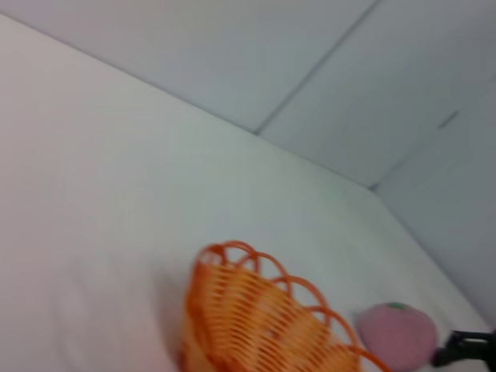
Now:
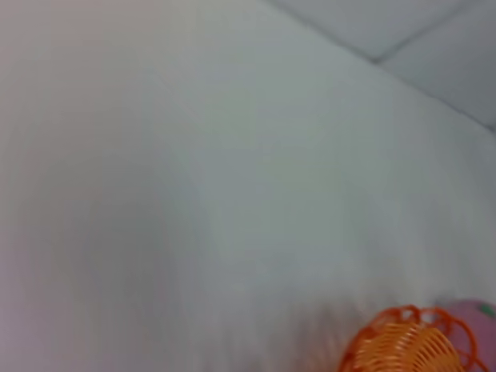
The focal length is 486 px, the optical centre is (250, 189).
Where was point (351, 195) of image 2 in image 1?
[255, 222]
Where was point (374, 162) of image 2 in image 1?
[270, 201]
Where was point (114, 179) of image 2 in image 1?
[32, 189]
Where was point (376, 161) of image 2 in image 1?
[272, 200]
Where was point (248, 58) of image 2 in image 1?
[143, 117]
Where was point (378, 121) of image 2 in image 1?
[268, 172]
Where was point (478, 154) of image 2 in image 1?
[363, 205]
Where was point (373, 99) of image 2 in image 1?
[260, 157]
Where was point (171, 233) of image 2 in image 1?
[91, 234]
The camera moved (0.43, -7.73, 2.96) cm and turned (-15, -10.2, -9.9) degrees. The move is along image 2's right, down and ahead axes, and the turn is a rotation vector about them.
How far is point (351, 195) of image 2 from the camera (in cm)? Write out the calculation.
In image 1: (255, 222)
Lens distortion: small
With the camera's turn undone = (255, 222) rotated by (15, 10.2, 9.9) degrees = (349, 101)
Disparity in y = 101 - 195 = -94 px
Pixels from centre = 101 - 189 = -88 px
Depth = (focal length * move down - pixels from centre * move ahead) / disparity = (486 * (-7.73) - (-88) * 2.96) / (-94) = (-3756.78 - (-260.48)) / (-94) = -3496.3 / (-94) = 37.2 cm
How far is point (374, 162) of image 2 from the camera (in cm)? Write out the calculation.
In image 1: (270, 201)
Lens distortion: small
With the camera's turn undone = (270, 201) rotated by (15, 10.2, 9.9) degrees = (369, 82)
Disparity in y = 82 - 162 = -80 px
Pixels from centre = 82 - 189 = -107 px
Depth = (focal length * move down - pixels from centre * move ahead) / disparity = (486 * (-7.73) - (-107) * 2.96) / (-80) = (-3756.78 - (-316.72)) / (-80) = -3440.06 / (-80) = 43.0 cm
